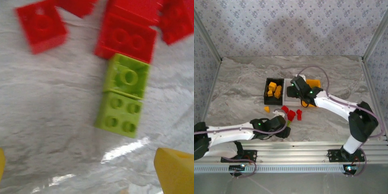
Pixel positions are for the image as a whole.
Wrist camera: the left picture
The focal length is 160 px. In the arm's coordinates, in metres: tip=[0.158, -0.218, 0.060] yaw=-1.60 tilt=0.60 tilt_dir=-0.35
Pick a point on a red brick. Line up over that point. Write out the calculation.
Red brick: pixel (126, 36)
Going straight down, the gripper lands at: (67, 143)
Gap right in the picture ~ 0.045 m
Gap up in the picture ~ 0.091 m
Picture right, in the arm's axes = (cos(yaw), sin(yaw)) = (cos(-1.60), sin(-1.60)) = (-0.029, -1.000)
Picture up, in the arm's axes = (-sin(yaw), cos(yaw)) = (1.000, -0.029)
Move = gap right * picture right + gap up * picture up = 0.045 * (-0.029, -1.000) + 0.091 * (1.000, -0.029) = (0.090, -0.048) m
Target = tip + move = (0.158, -0.218) + (0.090, -0.048) = (0.248, -0.266) m
Distance to move = sqrt(0.090**2 + (-0.048)**2) = 0.102 m
Lined up to begin with (within 0.02 m)? 0.102 >= 0.02, so no
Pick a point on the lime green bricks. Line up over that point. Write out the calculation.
Lime green bricks: pixel (123, 97)
Going straight down, the gripper lands at: (67, 143)
Gap right in the picture ~ 0.043 m
Gap up in the picture ~ 0.039 m
Picture right, in the arm's axes = (cos(yaw), sin(yaw)) = (cos(-1.60), sin(-1.60)) = (-0.029, -1.000)
Picture up, in the arm's axes = (-sin(yaw), cos(yaw)) = (1.000, -0.029)
Move = gap right * picture right + gap up * picture up = 0.043 * (-0.029, -1.000) + 0.039 * (1.000, -0.029) = (0.038, -0.044) m
Target = tip + move = (0.158, -0.218) + (0.038, -0.044) = (0.196, -0.262) m
Distance to move = sqrt(0.038**2 + (-0.044)**2) = 0.058 m
Lined up to begin with (within 0.02 m)? 0.058 >= 0.02, so no
